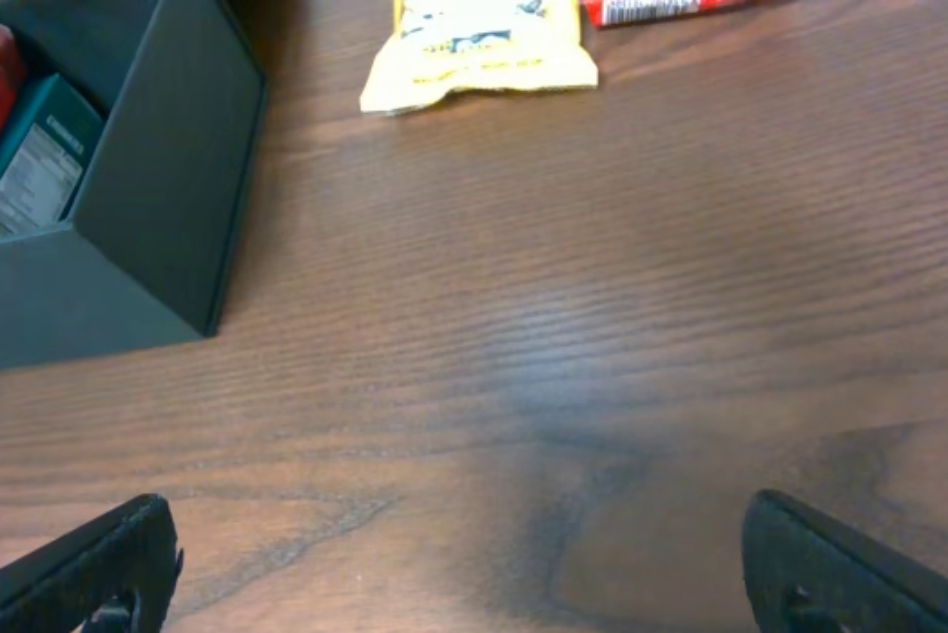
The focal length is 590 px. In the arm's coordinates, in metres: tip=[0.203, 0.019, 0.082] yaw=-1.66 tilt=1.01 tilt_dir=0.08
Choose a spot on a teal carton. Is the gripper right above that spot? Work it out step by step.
Teal carton: pixel (31, 164)
Spot straight below the gripper: (530, 609)
Gap right in the image ≈ -0.242 m
Gap up in the image ≈ 0.209 m
Image right, in the arm's axes = (cos(yaw), sin(yaw)) = (cos(-1.66), sin(-1.66)) = (-0.089, -0.996)
Image up, in the arm's axes = (-sin(yaw), cos(yaw)) = (0.996, -0.089)
Move = gap right * image right + gap up * image up = -0.242 * (-0.089, -0.996) + 0.209 * (0.996, -0.089) = (0.230, 0.222) m
Goal = tip + move = (0.203, 0.019) + (0.230, 0.222) = (0.433, 0.241) m
Length of the move = sqrt(0.230^2 + 0.222^2) = 0.320 m
Lined up (within 0.02 m)? 0.320 >= 0.02, so no
